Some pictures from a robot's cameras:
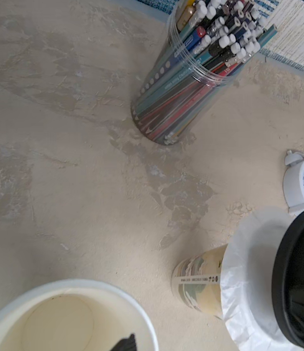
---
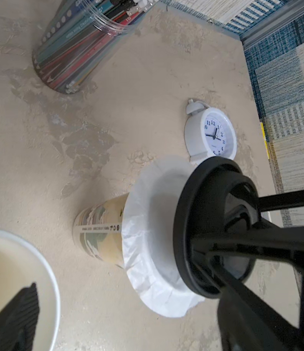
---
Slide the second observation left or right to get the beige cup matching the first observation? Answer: right
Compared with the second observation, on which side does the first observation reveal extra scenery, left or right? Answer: left
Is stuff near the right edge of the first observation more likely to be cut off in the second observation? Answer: no
